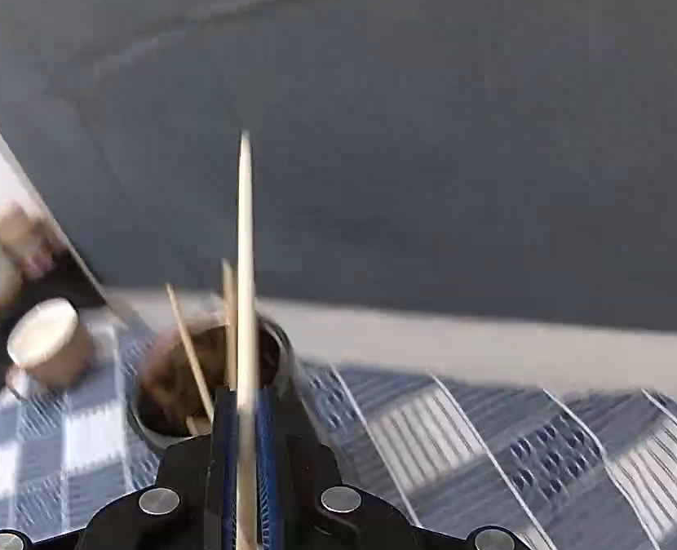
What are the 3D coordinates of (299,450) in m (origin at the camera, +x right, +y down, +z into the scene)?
(-0.007, 0.035, 0.098)

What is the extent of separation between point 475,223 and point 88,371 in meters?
0.47

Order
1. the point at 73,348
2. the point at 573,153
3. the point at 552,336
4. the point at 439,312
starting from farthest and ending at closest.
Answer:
the point at 73,348 > the point at 439,312 > the point at 552,336 > the point at 573,153

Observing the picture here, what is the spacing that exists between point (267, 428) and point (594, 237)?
0.33 m

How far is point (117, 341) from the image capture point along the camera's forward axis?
1.894 ft

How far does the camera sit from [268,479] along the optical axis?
8.7cm

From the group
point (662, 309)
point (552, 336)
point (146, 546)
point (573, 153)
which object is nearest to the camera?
point (146, 546)

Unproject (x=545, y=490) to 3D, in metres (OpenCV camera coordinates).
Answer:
(0.161, 0.155, 0.329)

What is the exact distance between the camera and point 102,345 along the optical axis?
579 mm

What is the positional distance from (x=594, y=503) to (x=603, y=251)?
18.6 centimetres

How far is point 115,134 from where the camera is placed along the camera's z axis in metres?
0.45

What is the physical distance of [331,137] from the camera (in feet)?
1.23

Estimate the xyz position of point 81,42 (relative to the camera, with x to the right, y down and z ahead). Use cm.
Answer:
(-22.5, -21.7, 38.0)

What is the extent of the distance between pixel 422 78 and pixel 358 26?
0.178 feet

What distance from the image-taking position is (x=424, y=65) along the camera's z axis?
0.31 metres

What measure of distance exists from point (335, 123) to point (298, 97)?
34 millimetres

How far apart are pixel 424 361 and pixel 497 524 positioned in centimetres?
17.4

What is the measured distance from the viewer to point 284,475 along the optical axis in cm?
8.9

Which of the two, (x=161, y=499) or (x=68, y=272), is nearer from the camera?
(x=161, y=499)

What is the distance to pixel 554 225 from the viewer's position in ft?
1.17

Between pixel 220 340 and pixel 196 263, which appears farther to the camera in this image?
pixel 196 263

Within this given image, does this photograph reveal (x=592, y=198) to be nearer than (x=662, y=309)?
Yes

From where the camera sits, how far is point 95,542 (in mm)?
62
